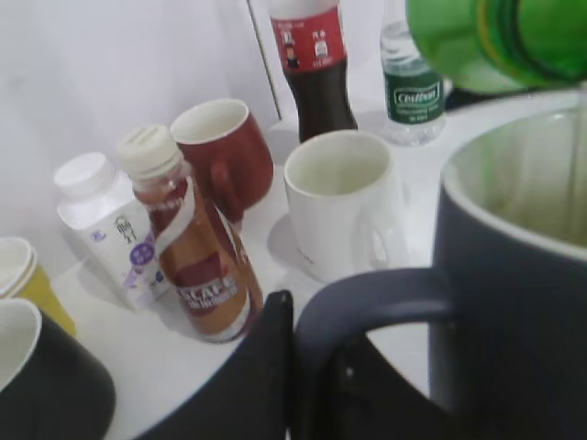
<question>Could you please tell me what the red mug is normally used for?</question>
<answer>It is normally used for drinking beverages such as coffee or tea.</answer>
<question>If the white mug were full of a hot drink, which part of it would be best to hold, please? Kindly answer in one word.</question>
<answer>Handle</answer>
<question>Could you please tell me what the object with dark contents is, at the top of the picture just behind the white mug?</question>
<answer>A cola bottle</answer>
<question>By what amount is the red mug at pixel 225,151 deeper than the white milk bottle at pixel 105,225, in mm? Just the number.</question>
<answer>79</answer>
